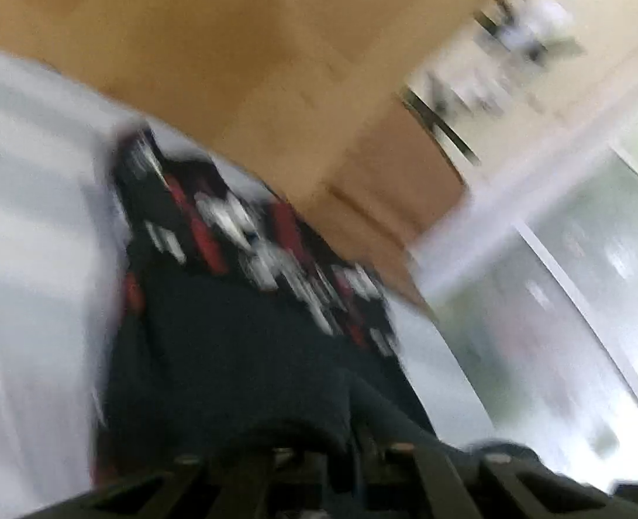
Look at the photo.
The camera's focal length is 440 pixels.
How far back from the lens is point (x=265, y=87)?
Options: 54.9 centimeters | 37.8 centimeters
54.9 centimeters
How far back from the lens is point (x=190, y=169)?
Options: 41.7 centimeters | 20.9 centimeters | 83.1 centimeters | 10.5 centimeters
41.7 centimeters
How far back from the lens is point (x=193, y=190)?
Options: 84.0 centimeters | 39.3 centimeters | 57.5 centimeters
39.3 centimeters
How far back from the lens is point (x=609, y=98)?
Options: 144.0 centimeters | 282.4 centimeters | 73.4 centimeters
73.4 centimeters
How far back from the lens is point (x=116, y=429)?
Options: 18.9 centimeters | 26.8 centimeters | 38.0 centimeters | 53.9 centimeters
18.9 centimeters
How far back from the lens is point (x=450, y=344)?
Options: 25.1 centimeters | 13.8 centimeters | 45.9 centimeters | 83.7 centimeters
83.7 centimeters
